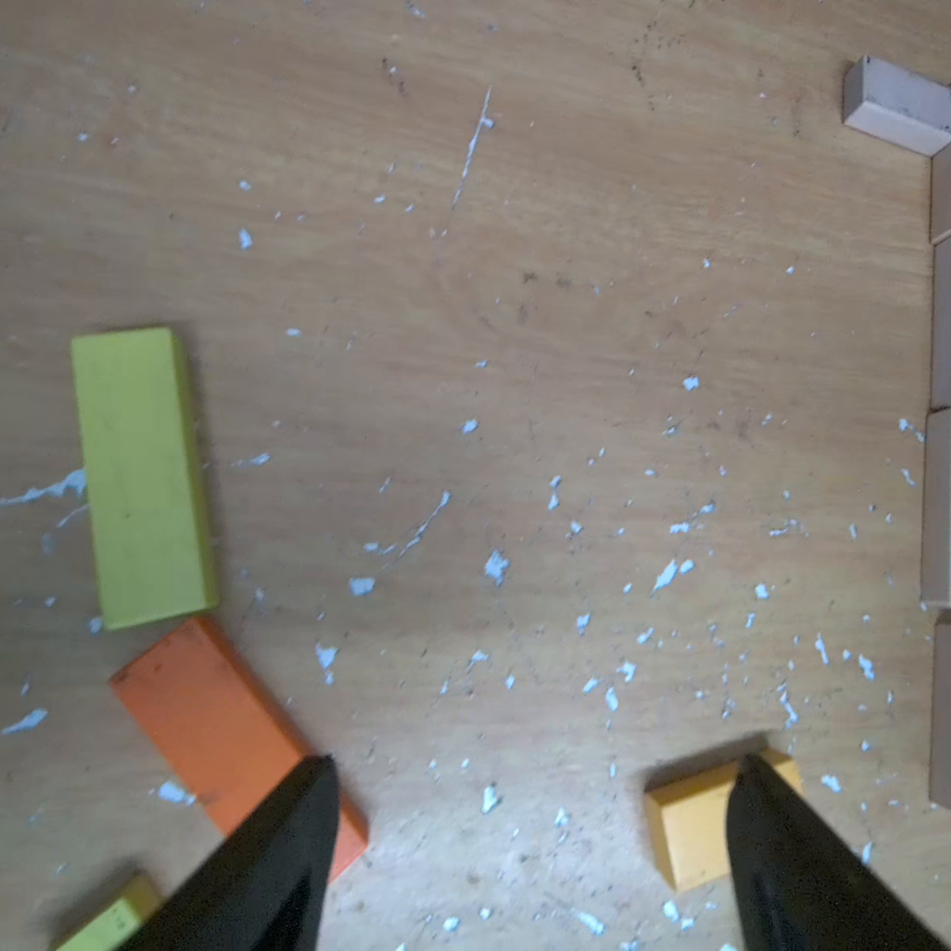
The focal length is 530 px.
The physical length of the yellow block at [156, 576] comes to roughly 3.4 inches.
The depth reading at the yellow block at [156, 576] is 6.6 inches.
